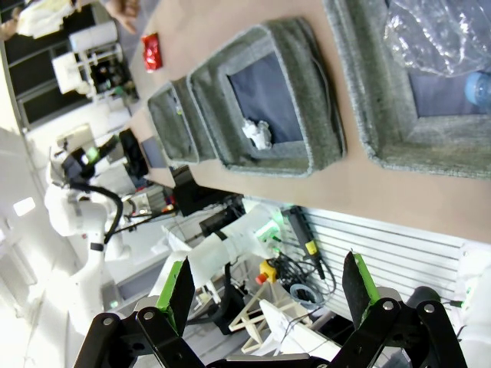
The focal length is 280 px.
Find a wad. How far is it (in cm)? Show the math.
Pixel: (257, 133)
Edges: (257, 123), (257, 149)
Apparent span = 149 - 123 = 26 px
True span ≈ 5.1 cm
Distance from the camera = focal length · true span / apparent span = 280 · 5.1 / 26 = 54.9 cm
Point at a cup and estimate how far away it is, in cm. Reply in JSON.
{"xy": [437, 34], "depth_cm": 20.3}
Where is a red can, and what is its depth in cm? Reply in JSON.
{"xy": [151, 51], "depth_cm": 76.9}
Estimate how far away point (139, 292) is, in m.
4.885
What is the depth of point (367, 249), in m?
0.633
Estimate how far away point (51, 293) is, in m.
2.694
